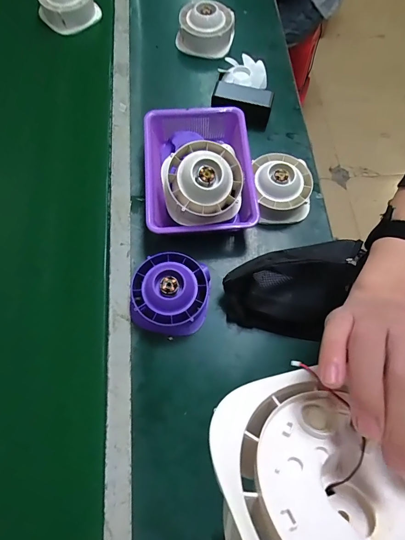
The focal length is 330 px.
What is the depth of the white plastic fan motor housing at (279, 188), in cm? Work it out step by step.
Edge pixels: (281, 153), (281, 224)
True size: about 14.2 cm
Size in pixels = 224 - 153 = 71 px
Depth = focal length * true size / size in pixels = 330 * 14.2 / 71 = 66.0 cm
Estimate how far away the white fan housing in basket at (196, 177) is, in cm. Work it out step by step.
Edge pixels: (200, 139), (200, 226)
True size: about 14.9 cm
Size in pixels = 226 - 139 = 87 px
Depth = focal length * true size / size in pixels = 330 * 14.9 / 87 = 56.5 cm
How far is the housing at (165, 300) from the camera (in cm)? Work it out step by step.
Edge pixels: (170, 252), (170, 337)
True size: about 14.8 cm
Size in pixels = 337 - 252 = 85 px
Depth = focal length * true size / size in pixels = 330 * 14.8 / 85 = 57.5 cm
